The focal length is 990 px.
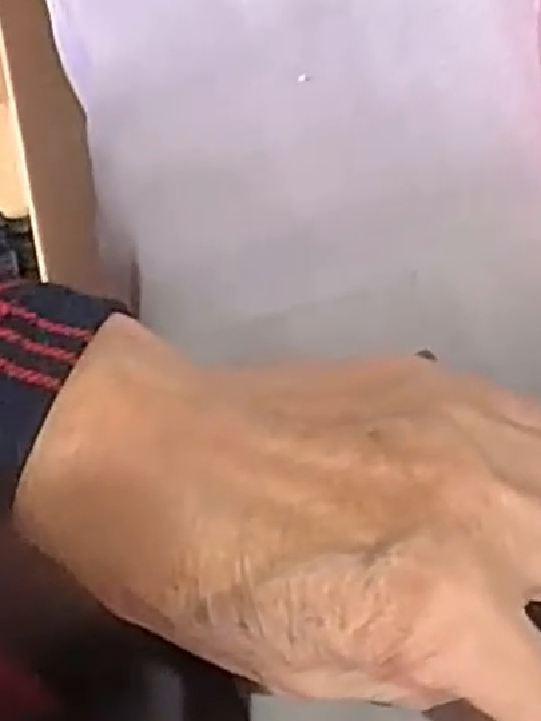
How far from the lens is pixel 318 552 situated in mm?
181

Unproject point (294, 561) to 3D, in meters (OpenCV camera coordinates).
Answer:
(0.004, 0.037, 0.182)

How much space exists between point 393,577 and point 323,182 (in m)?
0.14

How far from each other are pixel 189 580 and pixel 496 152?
0.553 feet

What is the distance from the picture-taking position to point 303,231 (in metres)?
0.29

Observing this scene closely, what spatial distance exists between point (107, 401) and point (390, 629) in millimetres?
71

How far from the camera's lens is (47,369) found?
19.6 centimetres

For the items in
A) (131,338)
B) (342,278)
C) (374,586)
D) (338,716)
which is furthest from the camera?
(342,278)

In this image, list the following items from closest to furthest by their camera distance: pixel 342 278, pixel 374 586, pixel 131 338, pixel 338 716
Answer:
pixel 374 586
pixel 131 338
pixel 338 716
pixel 342 278

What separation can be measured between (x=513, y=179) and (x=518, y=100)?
0.03 meters

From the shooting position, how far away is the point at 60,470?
0.627ft

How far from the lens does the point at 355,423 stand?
0.652 feet

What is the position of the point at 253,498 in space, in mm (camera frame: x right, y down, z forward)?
(-3, 26, 187)

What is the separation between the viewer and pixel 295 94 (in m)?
0.30

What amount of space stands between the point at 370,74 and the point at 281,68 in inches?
1.07

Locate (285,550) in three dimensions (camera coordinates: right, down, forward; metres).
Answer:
(0.003, 0.036, 0.183)

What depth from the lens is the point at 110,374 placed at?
0.20m

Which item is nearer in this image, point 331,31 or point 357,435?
point 357,435

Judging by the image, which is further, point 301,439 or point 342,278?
point 342,278

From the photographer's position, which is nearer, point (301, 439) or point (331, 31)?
point (301, 439)

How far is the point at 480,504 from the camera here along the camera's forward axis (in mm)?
187

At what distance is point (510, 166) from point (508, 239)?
0.076 ft

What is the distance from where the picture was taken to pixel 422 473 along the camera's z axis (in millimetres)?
190
